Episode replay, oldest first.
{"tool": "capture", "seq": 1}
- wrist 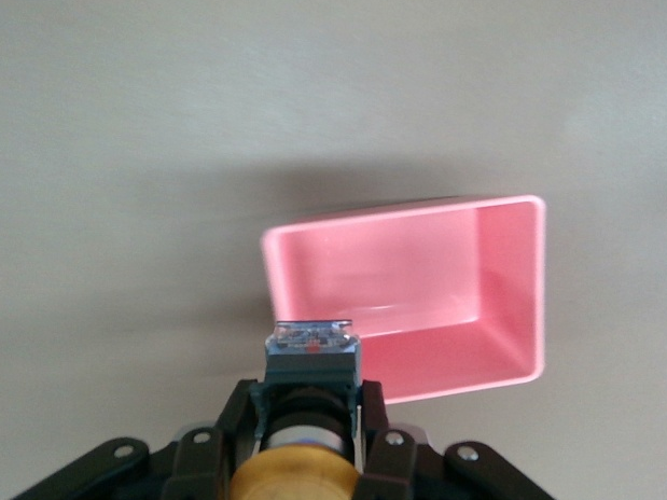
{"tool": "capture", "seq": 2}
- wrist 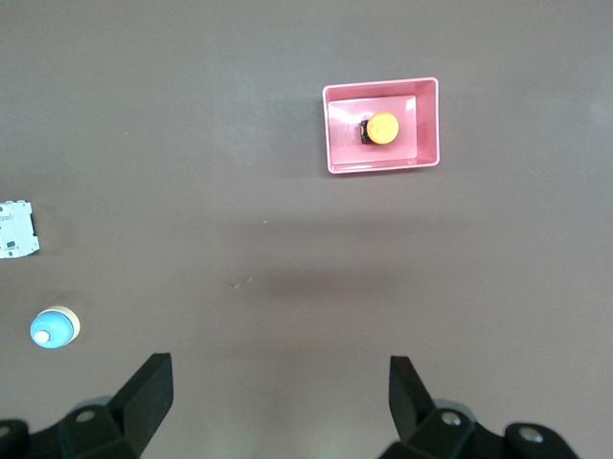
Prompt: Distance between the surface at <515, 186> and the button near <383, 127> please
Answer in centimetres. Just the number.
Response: 24.8

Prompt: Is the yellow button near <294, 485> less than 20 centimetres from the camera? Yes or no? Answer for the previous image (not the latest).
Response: yes

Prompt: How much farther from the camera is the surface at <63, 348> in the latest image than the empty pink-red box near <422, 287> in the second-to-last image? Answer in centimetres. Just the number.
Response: 30.5

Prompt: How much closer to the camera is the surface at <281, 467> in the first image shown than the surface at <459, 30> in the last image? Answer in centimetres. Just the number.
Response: 41.0

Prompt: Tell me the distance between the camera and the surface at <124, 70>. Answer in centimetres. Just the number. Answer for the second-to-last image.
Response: 25.2

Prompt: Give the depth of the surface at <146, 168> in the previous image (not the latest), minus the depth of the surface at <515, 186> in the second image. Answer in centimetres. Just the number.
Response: -28.9

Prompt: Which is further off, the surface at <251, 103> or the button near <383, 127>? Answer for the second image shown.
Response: surface at <251, 103>

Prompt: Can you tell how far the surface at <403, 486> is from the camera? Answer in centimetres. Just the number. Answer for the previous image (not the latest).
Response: 9.0

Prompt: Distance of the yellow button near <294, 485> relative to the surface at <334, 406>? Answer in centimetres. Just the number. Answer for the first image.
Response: 3.0

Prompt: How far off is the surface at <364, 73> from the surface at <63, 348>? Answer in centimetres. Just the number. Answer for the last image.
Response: 64.0

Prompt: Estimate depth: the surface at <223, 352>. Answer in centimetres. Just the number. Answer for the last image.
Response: 60.3

